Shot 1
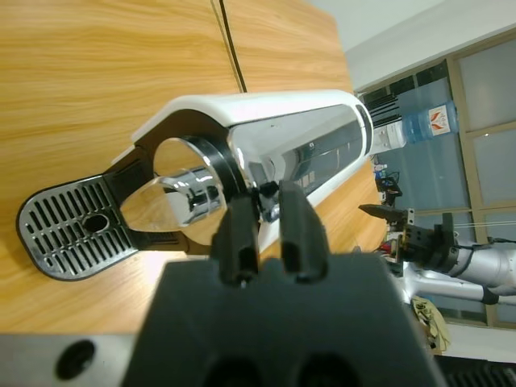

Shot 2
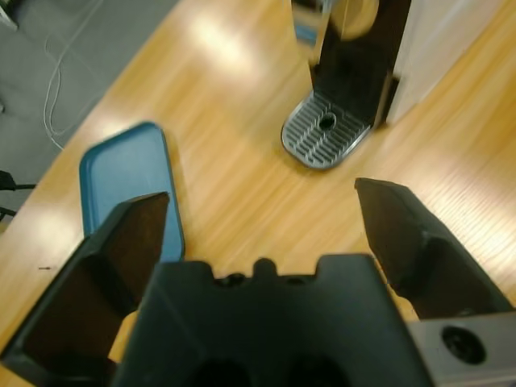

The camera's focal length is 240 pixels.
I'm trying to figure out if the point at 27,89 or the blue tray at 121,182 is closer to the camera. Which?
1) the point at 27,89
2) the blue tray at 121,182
2)
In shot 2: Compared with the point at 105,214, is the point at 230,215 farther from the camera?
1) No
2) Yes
1)
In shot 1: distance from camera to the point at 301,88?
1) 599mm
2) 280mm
1)
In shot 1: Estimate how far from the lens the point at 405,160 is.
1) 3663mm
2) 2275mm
2)
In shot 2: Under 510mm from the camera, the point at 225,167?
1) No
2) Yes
2)
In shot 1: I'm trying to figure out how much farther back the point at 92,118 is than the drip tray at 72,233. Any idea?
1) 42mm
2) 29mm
1)
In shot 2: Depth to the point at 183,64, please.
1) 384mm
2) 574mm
1)
